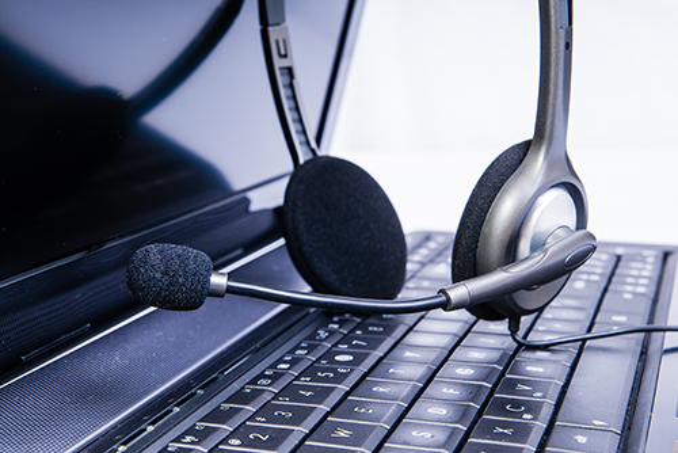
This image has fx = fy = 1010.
Tell me how wide the foam microphone windscreen is. I need it in cm. Leave out the unit.
2.5
Length of the black ear cushion at (479, 219) (longest side)? I need it in cm. Leave out the unit.
5.5
If you measured the silver ear cup with a tape, what would you get along its longest side? I need it in cm. Leave out the unit.
5.5
Determine the distance from the keyboard key at (601, 385) to the silver metal accent at (545, 220). I need it in cm. Leave out the unit.
5.8
